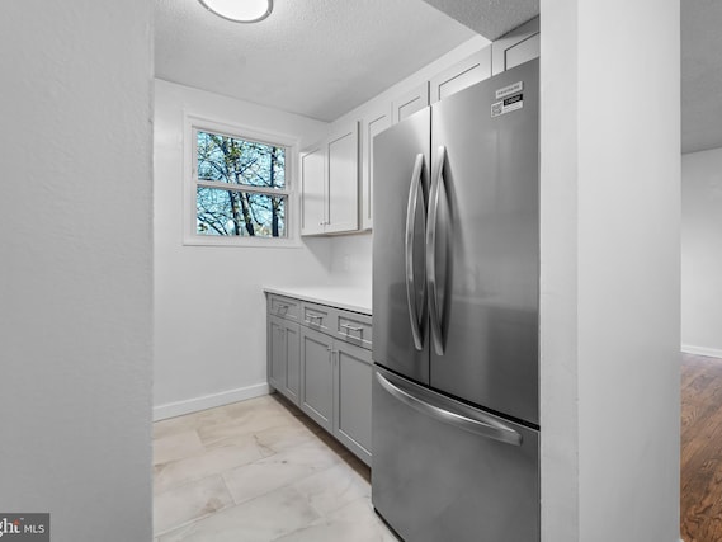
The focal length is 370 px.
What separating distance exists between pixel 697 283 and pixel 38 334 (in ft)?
20.1

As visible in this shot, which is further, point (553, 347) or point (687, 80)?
point (687, 80)

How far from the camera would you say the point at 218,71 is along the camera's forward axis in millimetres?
2644

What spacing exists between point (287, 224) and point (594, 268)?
9.36 ft

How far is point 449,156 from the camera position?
126cm

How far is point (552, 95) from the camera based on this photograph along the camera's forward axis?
95cm

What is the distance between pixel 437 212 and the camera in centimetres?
129

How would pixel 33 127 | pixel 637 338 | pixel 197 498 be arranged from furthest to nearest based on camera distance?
pixel 197 498 → pixel 637 338 → pixel 33 127

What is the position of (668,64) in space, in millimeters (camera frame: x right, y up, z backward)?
(1095, 737, -1294)

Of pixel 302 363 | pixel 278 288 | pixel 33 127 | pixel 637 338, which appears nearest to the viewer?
pixel 33 127

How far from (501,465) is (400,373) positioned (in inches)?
20.0

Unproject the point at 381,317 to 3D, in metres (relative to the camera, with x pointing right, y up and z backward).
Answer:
(0.09, -0.21, -1.63)

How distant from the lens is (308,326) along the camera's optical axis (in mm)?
2531

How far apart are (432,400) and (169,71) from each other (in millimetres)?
2813

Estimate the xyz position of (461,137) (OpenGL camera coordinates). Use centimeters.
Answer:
(34, 44, -122)

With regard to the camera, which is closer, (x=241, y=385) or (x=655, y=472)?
(x=655, y=472)

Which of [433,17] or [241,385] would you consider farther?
[241,385]

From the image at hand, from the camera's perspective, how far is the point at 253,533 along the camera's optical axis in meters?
1.63

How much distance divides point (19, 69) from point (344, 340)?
1908 millimetres

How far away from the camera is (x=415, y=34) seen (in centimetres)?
216

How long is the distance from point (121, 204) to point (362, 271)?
9.42ft

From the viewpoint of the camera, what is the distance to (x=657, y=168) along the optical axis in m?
1.24

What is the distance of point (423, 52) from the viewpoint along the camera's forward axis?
7.68 ft
